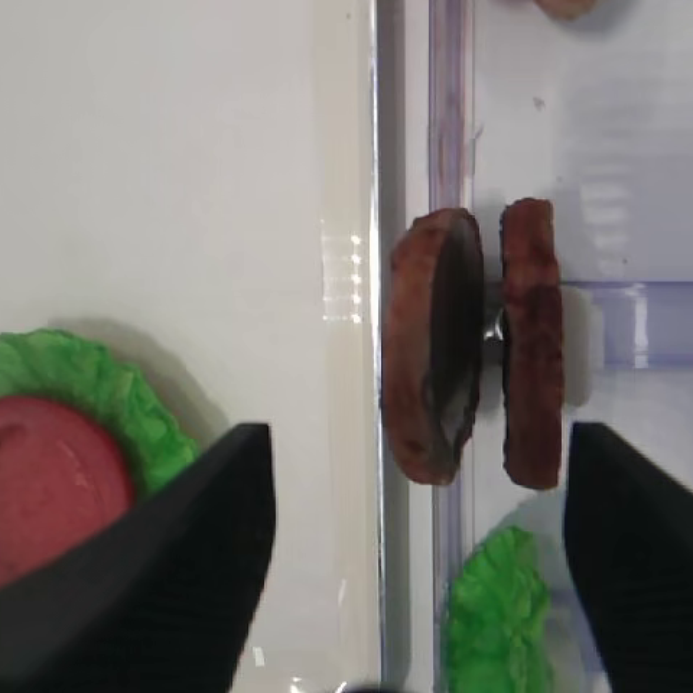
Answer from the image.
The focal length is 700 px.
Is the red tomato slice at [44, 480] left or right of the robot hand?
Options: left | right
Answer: left
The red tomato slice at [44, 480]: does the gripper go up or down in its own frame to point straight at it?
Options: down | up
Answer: down
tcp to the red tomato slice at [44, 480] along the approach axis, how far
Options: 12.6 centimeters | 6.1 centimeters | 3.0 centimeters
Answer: 12.6 centimeters
